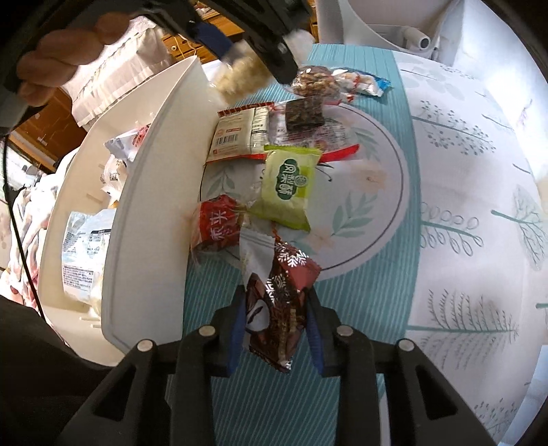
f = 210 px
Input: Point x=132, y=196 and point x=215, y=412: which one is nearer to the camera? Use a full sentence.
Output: From the camera's viewpoint, the closer of point x=132, y=196 and point x=215, y=412 is point x=132, y=196.
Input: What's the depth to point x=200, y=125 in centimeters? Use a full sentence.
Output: In camera coordinates, point x=200, y=125 has a depth of 19.0 cm.
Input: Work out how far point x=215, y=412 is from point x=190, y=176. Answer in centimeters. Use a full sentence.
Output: As the crow flies, point x=215, y=412 to point x=190, y=176 is 21.6 cm.
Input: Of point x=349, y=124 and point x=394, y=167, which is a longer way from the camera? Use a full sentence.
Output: When point x=349, y=124 and point x=394, y=167 are compared by camera distance, the farther is point x=349, y=124.
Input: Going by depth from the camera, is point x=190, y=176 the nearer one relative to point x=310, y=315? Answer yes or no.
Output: no
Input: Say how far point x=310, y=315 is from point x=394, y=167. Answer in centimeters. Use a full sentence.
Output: Measured in 3D, the distance from point x=310, y=315 to point x=394, y=167 is 14.8 cm.
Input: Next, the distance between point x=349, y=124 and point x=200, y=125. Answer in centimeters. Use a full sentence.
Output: The straight-line distance between point x=349, y=124 and point x=200, y=125 is 15.4 cm.
